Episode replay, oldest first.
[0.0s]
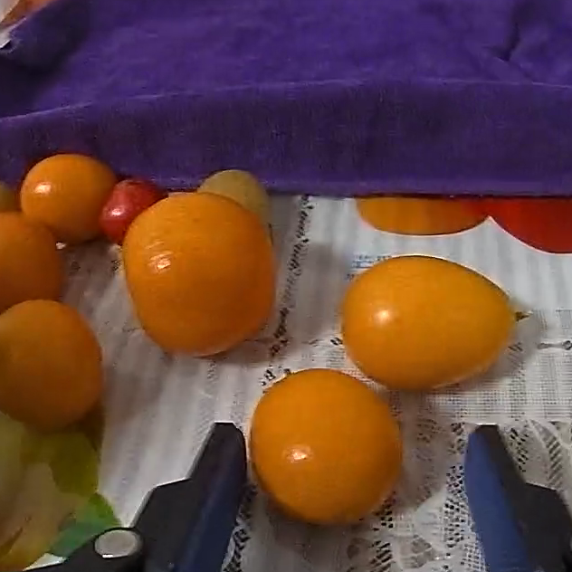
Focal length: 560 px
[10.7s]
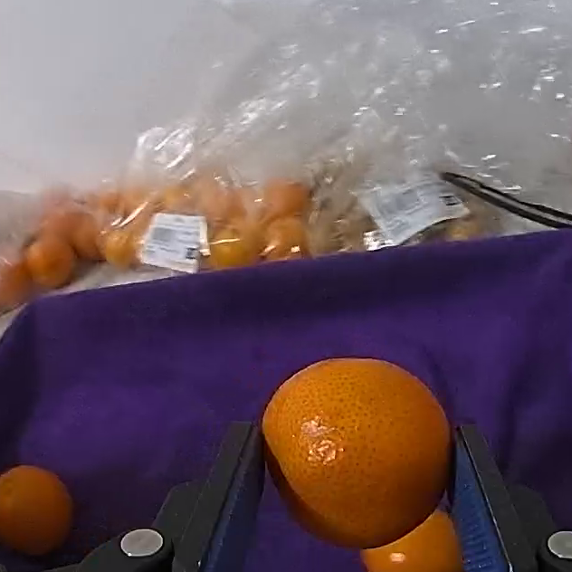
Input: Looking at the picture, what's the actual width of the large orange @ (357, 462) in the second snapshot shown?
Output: Maybe 3.8 cm.
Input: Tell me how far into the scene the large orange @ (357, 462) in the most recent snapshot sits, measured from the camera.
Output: Close to 10.3 cm.
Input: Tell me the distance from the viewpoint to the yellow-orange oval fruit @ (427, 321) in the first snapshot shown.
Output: That's 12.3 cm.
